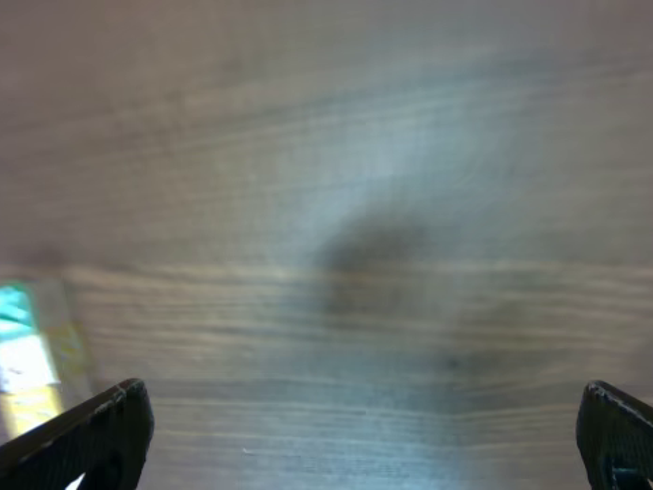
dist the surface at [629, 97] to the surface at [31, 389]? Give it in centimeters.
About 37.9 centimeters, straight-line.

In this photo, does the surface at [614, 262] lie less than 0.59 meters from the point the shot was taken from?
yep

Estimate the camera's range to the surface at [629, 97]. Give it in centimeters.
Around 23.6 centimeters.

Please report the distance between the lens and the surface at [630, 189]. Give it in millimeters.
Roughly 238 millimeters.

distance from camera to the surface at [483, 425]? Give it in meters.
Close to 0.258 meters.

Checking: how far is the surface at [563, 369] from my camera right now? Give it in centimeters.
25.0 centimeters or so.

